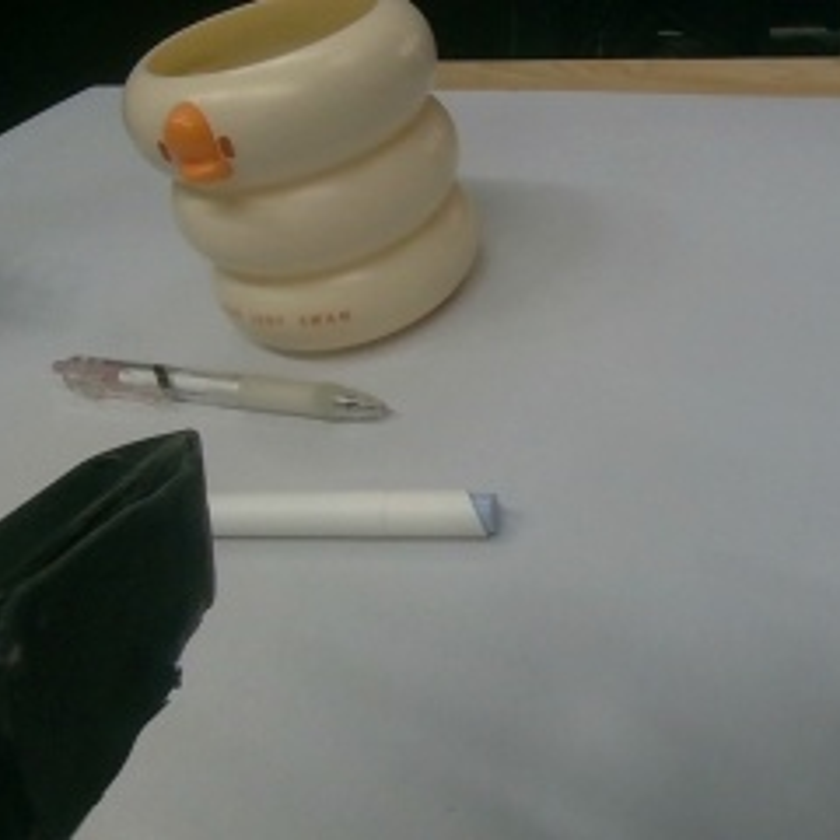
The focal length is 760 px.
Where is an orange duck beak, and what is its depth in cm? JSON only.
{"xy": [201, 152], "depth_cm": 21.5}
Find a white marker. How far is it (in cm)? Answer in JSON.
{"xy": [404, 516], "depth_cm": 20.2}
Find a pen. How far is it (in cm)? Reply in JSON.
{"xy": [99, 376], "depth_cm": 28.7}
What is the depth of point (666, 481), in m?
0.205
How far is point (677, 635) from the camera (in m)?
0.173
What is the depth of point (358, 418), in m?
0.250
